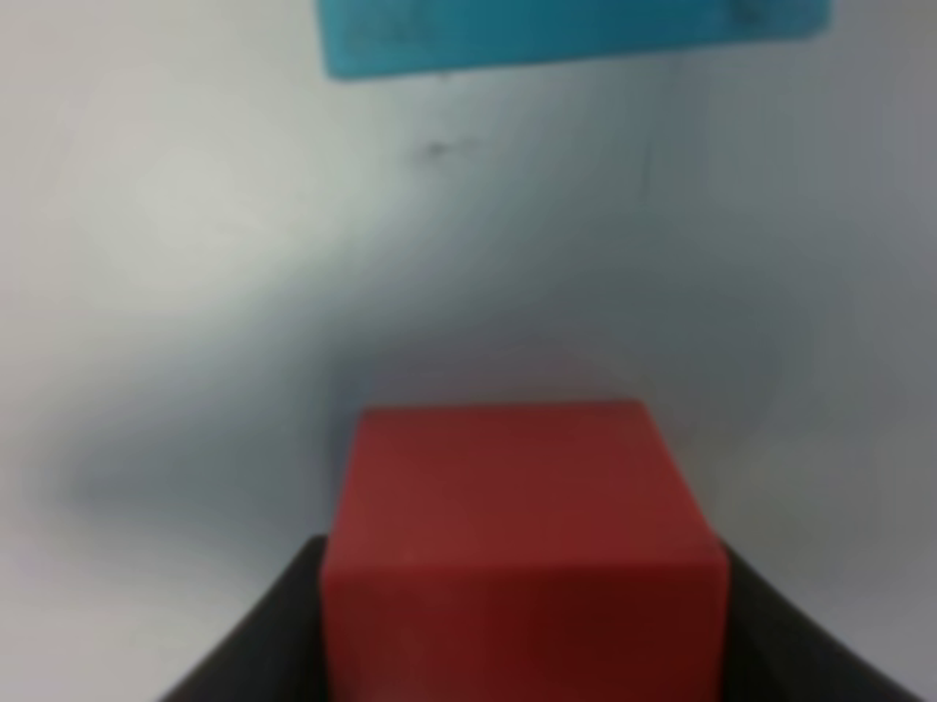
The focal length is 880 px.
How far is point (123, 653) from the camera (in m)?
0.094
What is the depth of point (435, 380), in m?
0.110
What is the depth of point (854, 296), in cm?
10.7
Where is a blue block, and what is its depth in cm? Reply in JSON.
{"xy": [571, 31], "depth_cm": 9.7}
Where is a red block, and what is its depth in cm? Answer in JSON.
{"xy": [526, 543], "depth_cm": 8.7}
